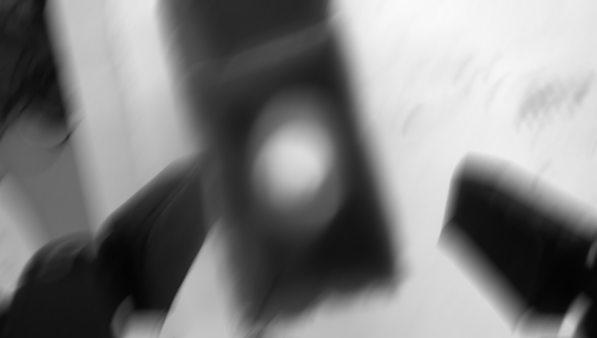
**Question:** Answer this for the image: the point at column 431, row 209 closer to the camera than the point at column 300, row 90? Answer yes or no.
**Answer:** No

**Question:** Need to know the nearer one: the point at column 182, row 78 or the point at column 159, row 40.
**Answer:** The point at column 182, row 78

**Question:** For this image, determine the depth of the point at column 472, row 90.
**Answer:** 0.32 metres

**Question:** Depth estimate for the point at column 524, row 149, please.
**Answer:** 0.31 metres

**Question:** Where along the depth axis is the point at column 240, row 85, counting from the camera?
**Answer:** 0.20 metres

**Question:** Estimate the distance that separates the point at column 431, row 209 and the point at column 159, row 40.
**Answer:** 0.36 metres

